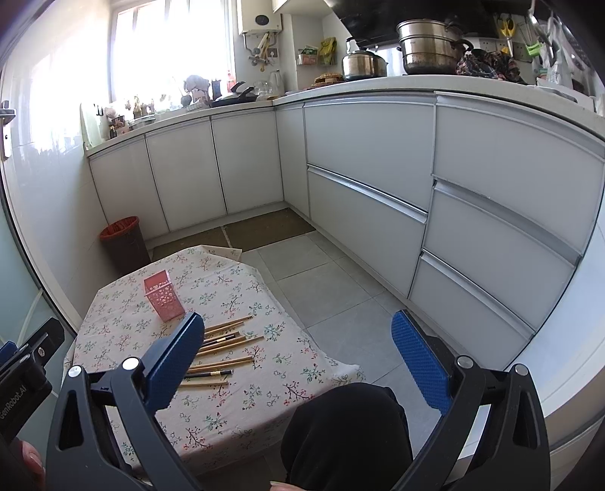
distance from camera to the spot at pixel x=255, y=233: 1423mm.
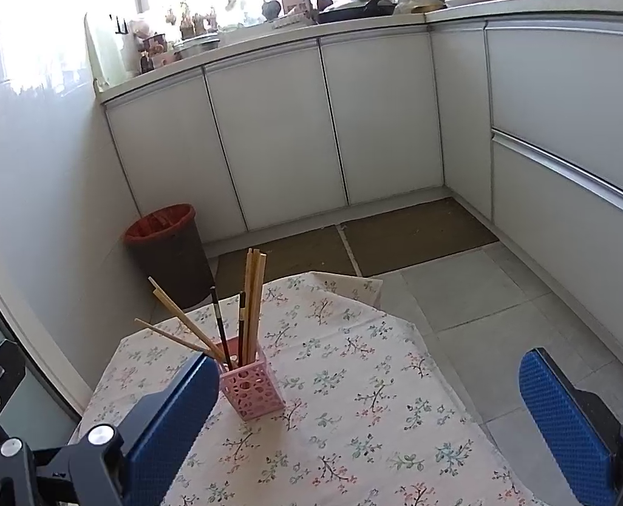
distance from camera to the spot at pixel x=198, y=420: 95mm.
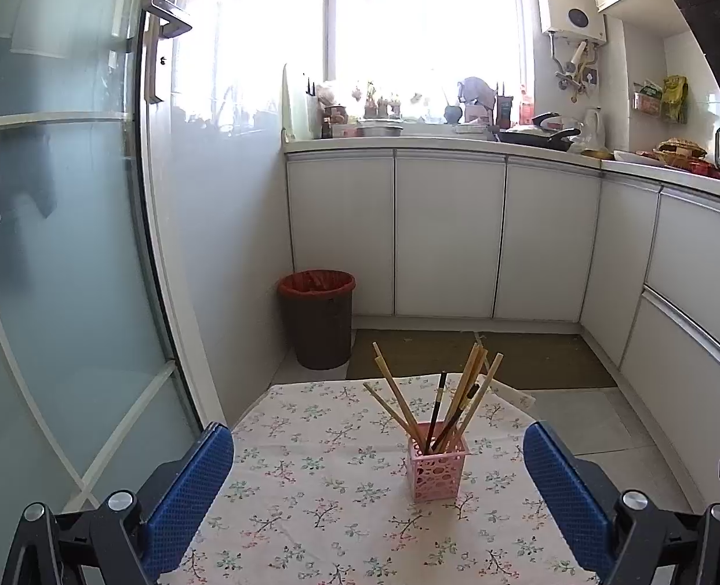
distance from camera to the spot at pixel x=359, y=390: 704mm.
